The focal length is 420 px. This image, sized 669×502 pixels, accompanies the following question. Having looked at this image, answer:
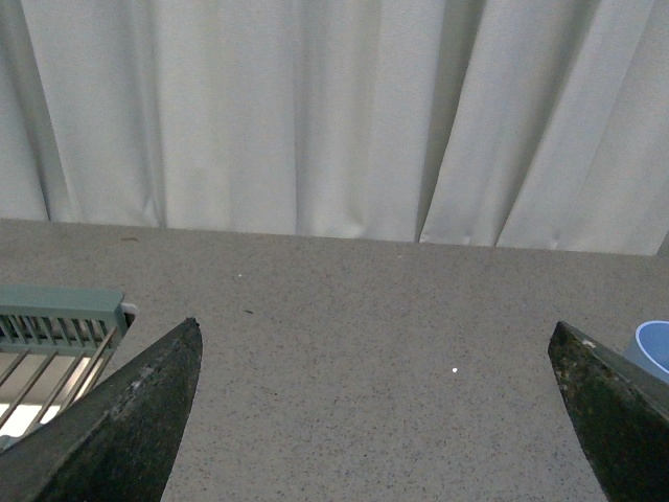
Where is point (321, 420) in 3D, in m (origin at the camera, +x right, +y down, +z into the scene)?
(-0.012, 0.154, 0.393)

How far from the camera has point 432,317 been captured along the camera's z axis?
525 mm

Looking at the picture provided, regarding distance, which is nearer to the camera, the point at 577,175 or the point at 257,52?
the point at 257,52

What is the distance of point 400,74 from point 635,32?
0.279 m

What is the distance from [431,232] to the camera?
656mm

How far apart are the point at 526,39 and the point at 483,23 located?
6.6cm

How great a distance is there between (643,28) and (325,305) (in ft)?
1.659

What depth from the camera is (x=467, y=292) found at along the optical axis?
57.4 centimetres

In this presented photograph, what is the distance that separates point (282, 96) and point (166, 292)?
0.295 metres

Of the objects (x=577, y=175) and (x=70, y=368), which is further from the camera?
(x=577, y=175)

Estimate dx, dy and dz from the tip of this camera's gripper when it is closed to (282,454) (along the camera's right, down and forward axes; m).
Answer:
(-0.055, 0.154, 0.262)

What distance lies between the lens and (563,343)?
0.094 meters

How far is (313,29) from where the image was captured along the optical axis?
0.512 metres

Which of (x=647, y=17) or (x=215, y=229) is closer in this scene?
(x=647, y=17)

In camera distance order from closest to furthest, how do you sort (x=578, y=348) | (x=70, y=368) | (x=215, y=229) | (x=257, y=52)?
(x=578, y=348) → (x=70, y=368) → (x=257, y=52) → (x=215, y=229)

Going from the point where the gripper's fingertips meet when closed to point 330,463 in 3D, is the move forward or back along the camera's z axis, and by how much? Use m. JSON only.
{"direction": "forward", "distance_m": 0.257}

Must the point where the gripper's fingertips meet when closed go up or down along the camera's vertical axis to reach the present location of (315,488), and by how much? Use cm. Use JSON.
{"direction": "down", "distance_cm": 17.2}

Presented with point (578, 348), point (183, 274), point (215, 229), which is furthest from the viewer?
point (215, 229)

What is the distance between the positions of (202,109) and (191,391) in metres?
0.542

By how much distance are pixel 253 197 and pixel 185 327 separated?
554 millimetres

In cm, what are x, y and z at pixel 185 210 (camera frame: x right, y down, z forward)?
(-23.2, -7.4, 65.2)

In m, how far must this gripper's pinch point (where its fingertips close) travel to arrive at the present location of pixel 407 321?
0.426

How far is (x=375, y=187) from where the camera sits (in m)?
0.616

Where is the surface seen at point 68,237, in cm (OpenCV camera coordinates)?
(-39.9, -3.0, 62.2)

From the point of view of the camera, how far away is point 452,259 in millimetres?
638

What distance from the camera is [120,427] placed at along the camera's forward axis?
2.67 inches

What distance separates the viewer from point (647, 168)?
1.968 feet
